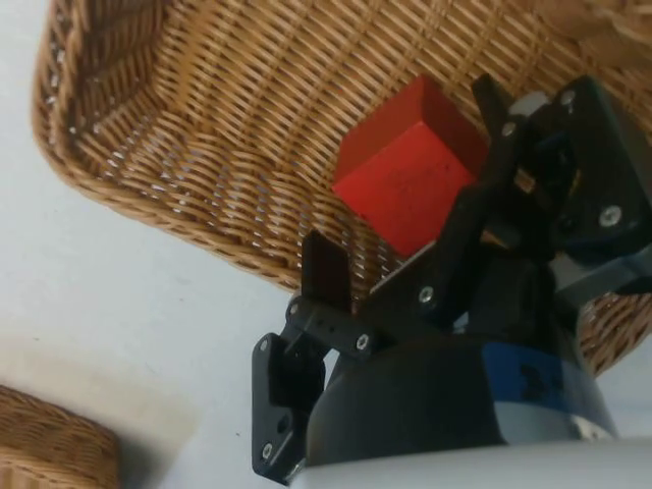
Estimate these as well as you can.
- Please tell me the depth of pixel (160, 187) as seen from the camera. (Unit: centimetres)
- 29.4cm.
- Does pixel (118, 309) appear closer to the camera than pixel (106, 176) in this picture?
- No.
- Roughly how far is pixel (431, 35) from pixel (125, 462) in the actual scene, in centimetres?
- 44.7cm.
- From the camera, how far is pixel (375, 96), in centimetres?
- 29.2cm.
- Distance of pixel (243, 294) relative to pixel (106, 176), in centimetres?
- 14.5cm.
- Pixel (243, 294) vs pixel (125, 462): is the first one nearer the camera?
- Yes.
